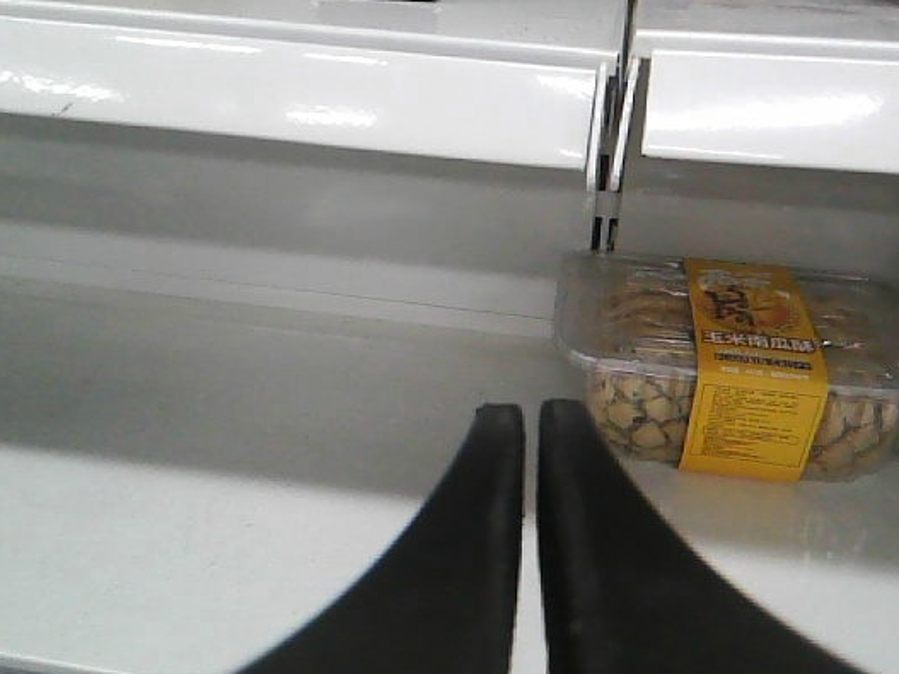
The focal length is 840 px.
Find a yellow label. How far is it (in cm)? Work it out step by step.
Position in the image: (749, 367)
Edge pixels: (697, 369), (827, 372)
Apparent size = √((827 - 697)² + (372 - 369)²) = 130 px
Physical size ≈ 7.3 cm
Distance = focal length × physical size / apparent size = 840 × 7.3 / 130 = 47.2 cm
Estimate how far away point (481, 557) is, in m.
0.078
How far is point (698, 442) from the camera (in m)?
0.510
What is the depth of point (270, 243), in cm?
67.1
